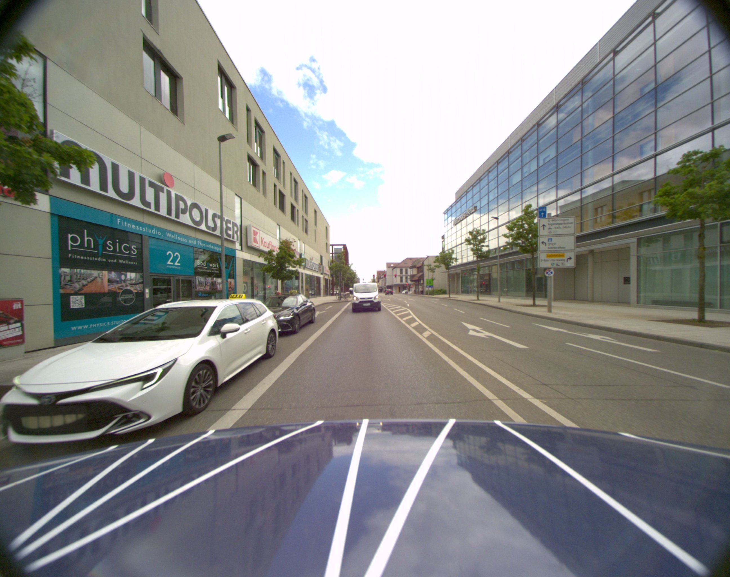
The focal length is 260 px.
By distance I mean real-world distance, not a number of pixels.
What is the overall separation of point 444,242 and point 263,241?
5090 centimetres

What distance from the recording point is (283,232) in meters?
26.3

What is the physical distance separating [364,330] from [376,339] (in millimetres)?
1778

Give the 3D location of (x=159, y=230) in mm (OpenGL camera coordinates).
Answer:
(-8561, 2527, -10596)

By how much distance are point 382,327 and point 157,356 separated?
8.52 m

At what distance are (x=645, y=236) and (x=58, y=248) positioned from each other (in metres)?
25.4

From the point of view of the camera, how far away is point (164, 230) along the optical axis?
1089 centimetres

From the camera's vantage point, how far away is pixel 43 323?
6758 mm

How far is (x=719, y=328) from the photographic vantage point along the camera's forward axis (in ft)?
30.4

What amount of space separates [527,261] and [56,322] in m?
31.7

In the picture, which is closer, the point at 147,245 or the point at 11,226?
the point at 11,226

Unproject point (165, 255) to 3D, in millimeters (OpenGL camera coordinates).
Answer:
(-8590, 1555, -10975)

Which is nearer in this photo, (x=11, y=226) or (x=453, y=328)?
(x=11, y=226)

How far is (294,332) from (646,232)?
18276 millimetres

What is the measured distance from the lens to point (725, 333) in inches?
330

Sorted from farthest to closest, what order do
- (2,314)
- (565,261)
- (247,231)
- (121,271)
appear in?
(247,231) > (565,261) > (121,271) > (2,314)

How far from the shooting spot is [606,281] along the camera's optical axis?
19.5 meters

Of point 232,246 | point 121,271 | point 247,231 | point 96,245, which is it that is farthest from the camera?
point 247,231

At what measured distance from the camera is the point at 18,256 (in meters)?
6.29

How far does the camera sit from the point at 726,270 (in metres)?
11.9

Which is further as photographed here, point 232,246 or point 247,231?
point 247,231

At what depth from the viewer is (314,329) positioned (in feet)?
36.5

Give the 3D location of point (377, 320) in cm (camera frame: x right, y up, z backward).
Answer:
(59, -152, -1342)
